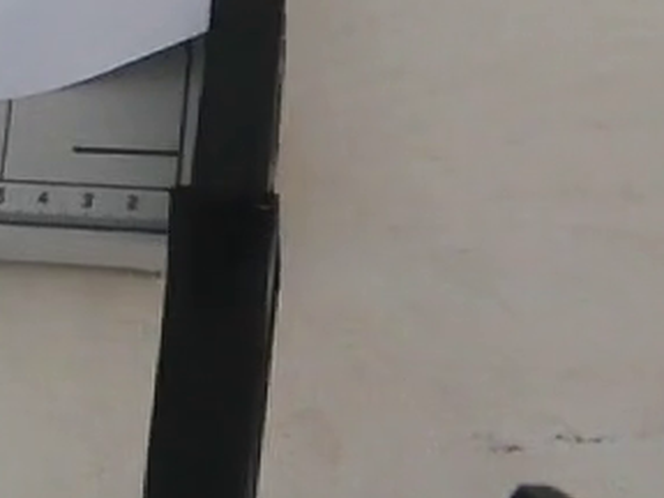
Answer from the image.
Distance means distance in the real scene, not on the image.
[request] Distance of the spot at column 395, row 291 relative to the spot at column 1, row 266?
[reply] Approx. 0.097m
[request] What's the depth to the spot at column 1, row 266?
[reply] Approx. 0.276m
[request] what depth is the spot at column 483, row 406 at
[reply] Approx. 0.269m
[request] distance from camera to the spot at column 420, row 427?
[reply] Approx. 0.268m
[request] Depth of the spot at column 395, row 291 from the viewer?
[reply] Approx. 0.275m
[request] What's the depth to the spot at column 455, row 148?
[reply] Approx. 0.283m
[request] For the log: distance between the spot at column 483, row 406 and the spot at column 72, row 296?
[reply] Approx. 0.101m
[request] what is distance of the spot at column 72, row 296 to the camera
[reply] Approx. 0.275m
